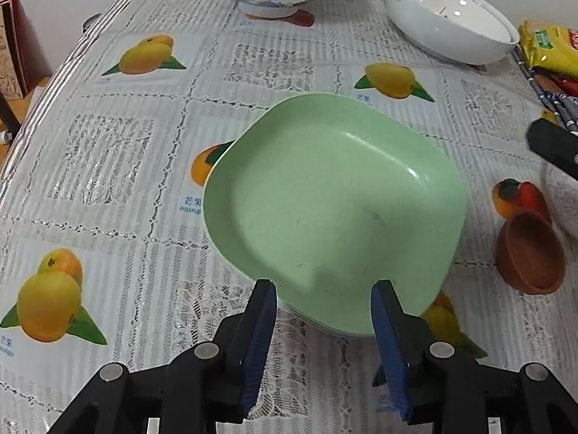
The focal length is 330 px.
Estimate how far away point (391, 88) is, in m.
0.294
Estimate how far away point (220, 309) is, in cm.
17.4
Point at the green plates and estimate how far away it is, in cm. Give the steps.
Position in the image: (334, 204)
Edges: (224, 153), (448, 271)
Apparent size = sqrt((448 - 224)^2 + (271 - 153)^2) = 253 px
True size: about 14.5 cm
Depth = focal length * true size / apparent size = 330 * 14.5 / 253 = 18.9 cm
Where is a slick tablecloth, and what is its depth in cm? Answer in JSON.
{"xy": [128, 167], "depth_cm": 20.4}
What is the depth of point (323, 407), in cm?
15.7
